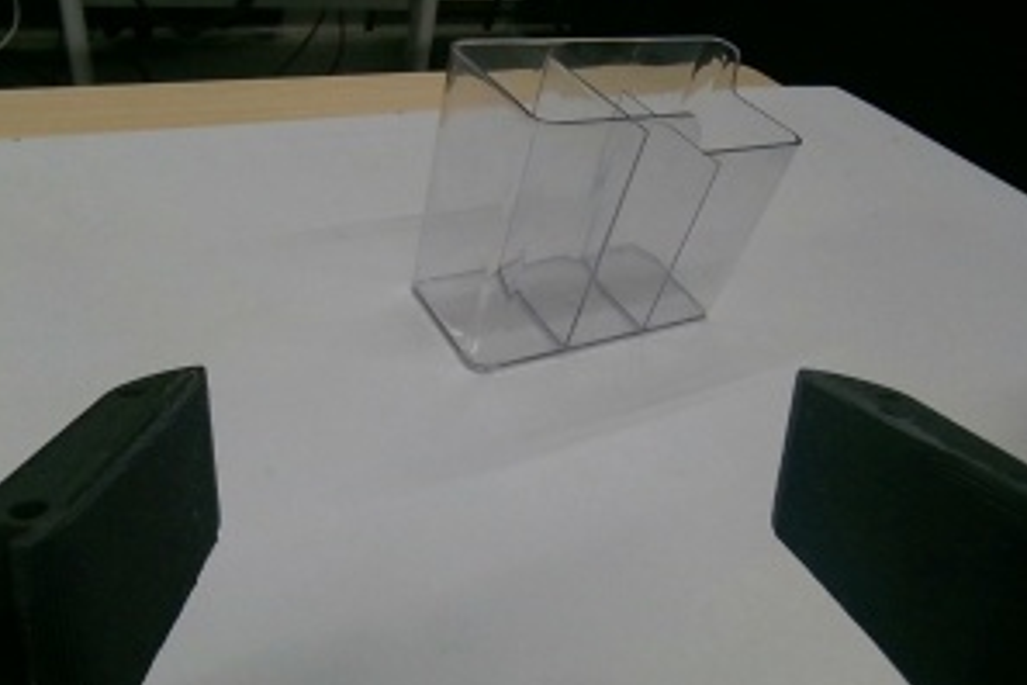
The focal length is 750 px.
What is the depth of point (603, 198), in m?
0.25
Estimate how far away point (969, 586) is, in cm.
7.8
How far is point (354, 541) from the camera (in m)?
0.23
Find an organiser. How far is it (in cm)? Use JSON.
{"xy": [599, 198], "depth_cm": 25.2}
